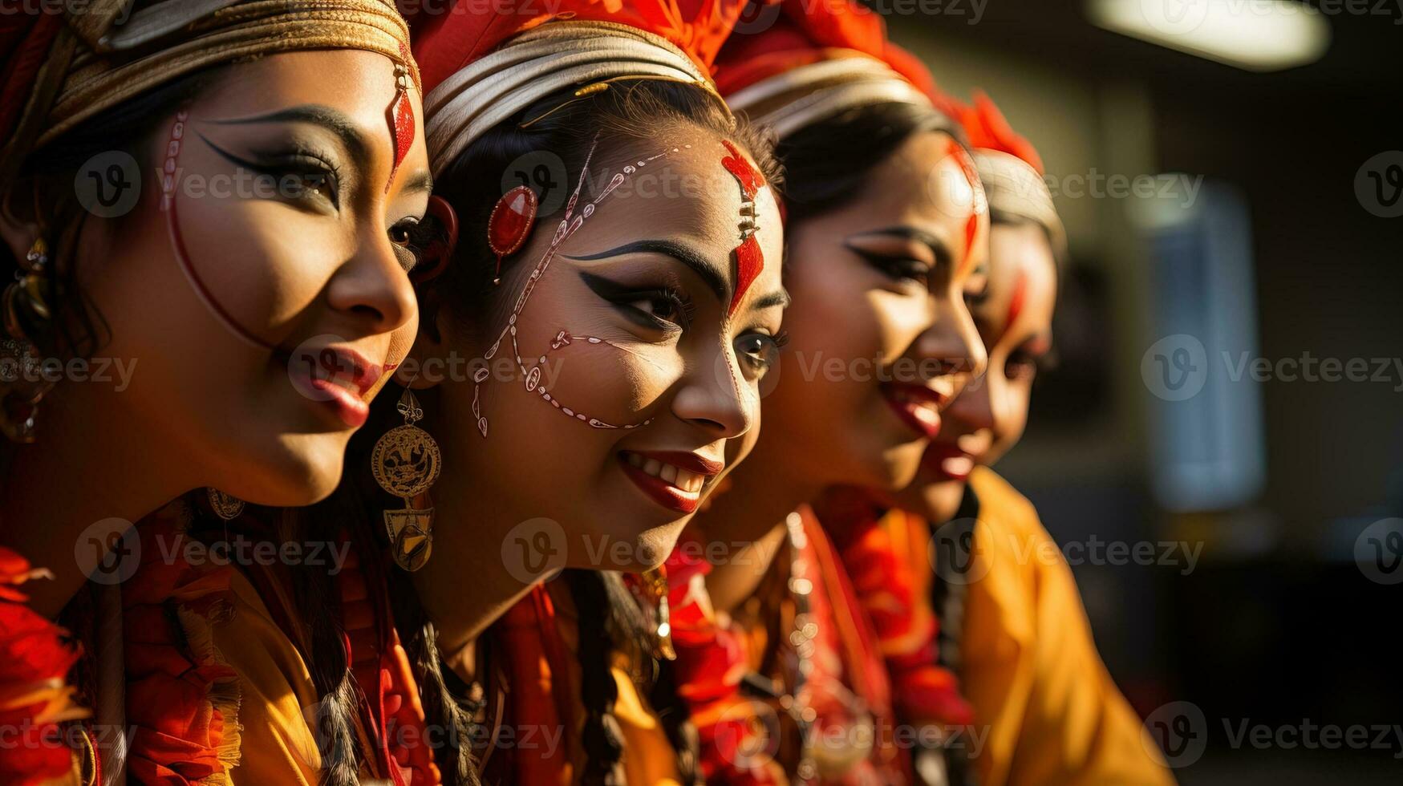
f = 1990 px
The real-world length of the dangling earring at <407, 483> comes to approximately 68 millimeters.
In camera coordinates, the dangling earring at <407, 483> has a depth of 750 millimeters.
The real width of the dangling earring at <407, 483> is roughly 23 millimeters.
